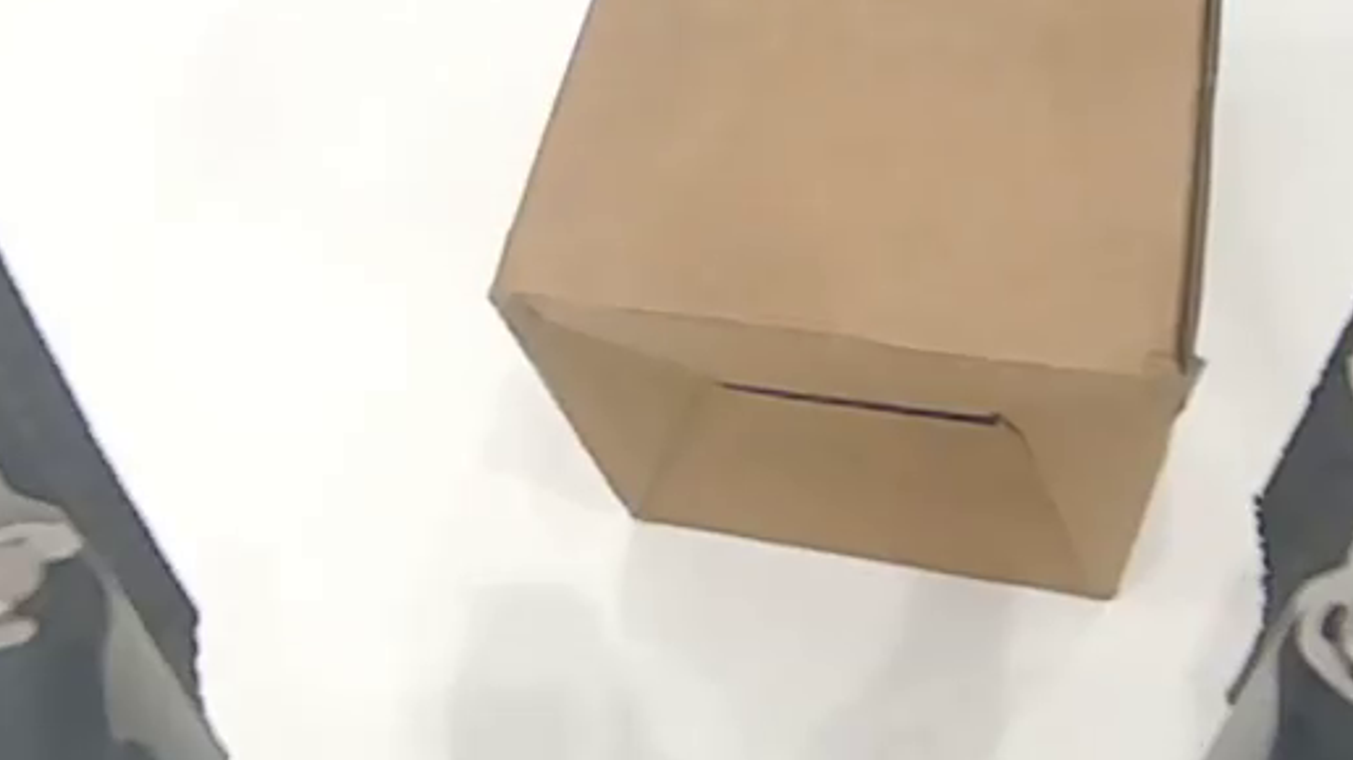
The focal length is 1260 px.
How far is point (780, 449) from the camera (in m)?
0.184
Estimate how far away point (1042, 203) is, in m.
0.153
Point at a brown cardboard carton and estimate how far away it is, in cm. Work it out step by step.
Pixel: (858, 226)
Edges: (562, 85), (1204, 189)
Apparent span = √((1204 − 562)² + (189 − 85)²) = 650 px
True span ≈ 8.4 cm
Distance from the camera = focal length × true span ÷ apparent span = 1260 × 8.4 ÷ 650 = 16.3 cm
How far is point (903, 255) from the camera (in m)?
0.152
